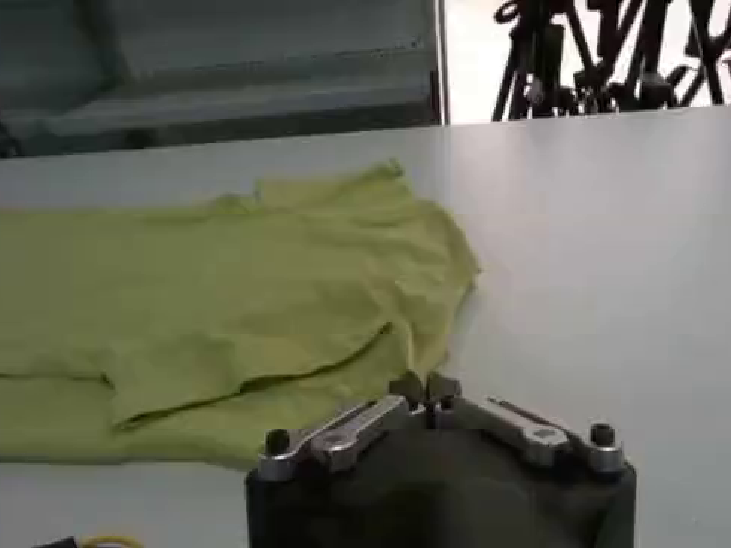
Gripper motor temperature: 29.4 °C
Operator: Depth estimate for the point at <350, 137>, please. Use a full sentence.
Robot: From the lens, the point at <350, 137> is about 62.0 cm away.
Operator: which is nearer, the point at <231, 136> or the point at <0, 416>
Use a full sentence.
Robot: For the point at <231, 136> versus the point at <0, 416>, closer to the camera is the point at <0, 416>.
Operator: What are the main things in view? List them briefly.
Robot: Green shirt, white table, gripper, black tripods
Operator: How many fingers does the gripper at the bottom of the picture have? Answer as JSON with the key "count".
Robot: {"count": 2}
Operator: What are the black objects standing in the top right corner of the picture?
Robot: Tripods
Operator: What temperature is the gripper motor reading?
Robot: The gripper motor is reading 29.4 °C.
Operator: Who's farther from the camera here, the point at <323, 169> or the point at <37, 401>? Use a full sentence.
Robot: Between the point at <323, 169> and the point at <37, 401>, the one lying at greater depth is the point at <323, 169>.
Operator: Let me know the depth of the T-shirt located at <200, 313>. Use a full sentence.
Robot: The T-shirt located at <200, 313> lies at roughly 34.8 cm from the camera.
